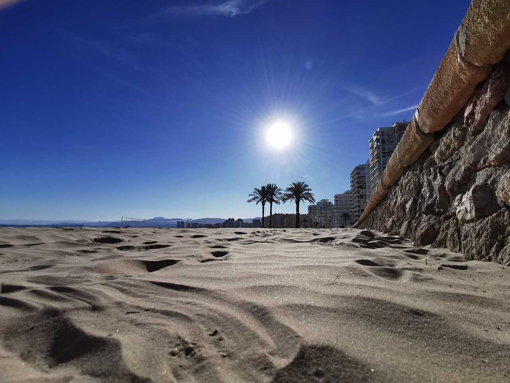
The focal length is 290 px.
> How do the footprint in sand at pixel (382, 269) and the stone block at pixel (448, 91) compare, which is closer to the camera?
the footprint in sand
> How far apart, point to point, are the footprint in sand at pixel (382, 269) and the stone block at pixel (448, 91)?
1.109 metres
